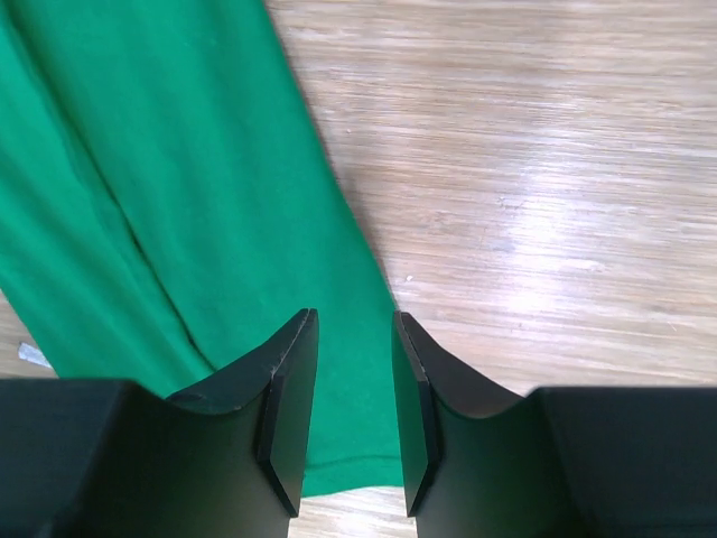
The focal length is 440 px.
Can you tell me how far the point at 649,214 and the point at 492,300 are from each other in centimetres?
8.2

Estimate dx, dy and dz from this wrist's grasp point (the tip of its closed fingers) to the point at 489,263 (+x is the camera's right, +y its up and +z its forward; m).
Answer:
(0.067, 0.020, 0.071)

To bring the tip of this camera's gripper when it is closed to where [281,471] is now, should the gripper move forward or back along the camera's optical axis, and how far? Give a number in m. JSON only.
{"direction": "back", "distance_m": 0.066}

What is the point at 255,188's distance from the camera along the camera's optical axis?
8.70 inches

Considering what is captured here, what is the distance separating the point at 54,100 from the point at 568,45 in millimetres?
246

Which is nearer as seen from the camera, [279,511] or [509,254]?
[279,511]

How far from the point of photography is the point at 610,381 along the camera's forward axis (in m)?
0.230

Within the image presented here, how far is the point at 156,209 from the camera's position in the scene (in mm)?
229

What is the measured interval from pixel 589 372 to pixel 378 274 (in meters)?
0.123

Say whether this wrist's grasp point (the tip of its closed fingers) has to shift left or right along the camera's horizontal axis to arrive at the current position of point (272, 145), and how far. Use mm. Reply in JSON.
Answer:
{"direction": "left", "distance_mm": 40}

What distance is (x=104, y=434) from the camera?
33 millimetres

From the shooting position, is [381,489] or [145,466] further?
[381,489]

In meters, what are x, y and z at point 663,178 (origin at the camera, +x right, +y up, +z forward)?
(0.139, 0.041, 0.198)

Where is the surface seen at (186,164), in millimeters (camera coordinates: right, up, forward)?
(-88, 53, 220)

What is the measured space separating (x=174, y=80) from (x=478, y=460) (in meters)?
0.219

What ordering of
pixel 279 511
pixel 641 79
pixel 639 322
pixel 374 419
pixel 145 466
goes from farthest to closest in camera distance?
1. pixel 374 419
2. pixel 639 322
3. pixel 641 79
4. pixel 279 511
5. pixel 145 466

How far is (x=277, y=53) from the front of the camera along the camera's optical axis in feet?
0.660

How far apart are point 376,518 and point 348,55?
0.268m

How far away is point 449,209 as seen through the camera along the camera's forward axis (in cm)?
21.5

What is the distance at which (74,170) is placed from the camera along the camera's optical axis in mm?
227

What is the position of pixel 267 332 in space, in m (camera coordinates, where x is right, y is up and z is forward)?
(-0.053, -0.036, 0.248)

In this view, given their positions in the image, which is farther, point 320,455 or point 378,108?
point 320,455

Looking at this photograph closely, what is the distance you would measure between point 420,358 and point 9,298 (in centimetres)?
27.7

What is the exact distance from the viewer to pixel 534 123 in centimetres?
19.9

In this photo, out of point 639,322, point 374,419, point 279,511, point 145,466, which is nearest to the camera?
point 145,466

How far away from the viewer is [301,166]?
0.215m

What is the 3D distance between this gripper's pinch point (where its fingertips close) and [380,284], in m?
0.082
